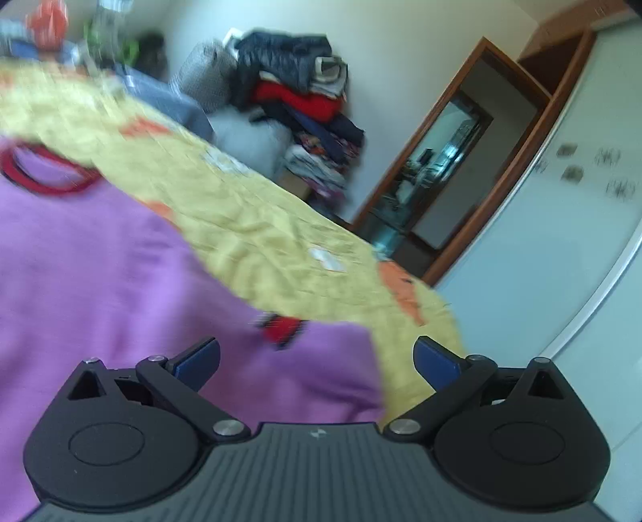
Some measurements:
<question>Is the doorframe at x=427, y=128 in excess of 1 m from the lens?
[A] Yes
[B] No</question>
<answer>A</answer>
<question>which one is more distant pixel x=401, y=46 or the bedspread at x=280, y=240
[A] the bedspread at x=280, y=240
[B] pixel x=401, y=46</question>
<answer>B</answer>
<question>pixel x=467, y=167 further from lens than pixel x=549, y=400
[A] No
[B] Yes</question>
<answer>B</answer>
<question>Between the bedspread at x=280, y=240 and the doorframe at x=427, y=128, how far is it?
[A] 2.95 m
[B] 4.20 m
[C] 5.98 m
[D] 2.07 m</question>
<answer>D</answer>
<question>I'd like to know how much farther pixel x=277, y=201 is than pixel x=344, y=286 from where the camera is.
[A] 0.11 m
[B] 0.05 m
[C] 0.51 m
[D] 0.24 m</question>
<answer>A</answer>
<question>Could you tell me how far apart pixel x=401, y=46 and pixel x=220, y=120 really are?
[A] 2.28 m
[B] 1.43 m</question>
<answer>B</answer>
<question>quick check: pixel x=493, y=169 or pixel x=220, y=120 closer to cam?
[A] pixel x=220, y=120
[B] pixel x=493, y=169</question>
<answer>A</answer>
